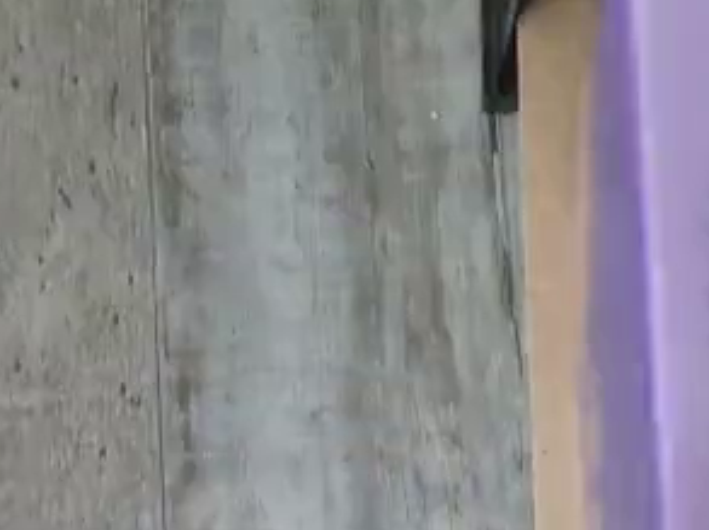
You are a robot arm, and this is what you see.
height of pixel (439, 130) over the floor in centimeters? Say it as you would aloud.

zero centimetres

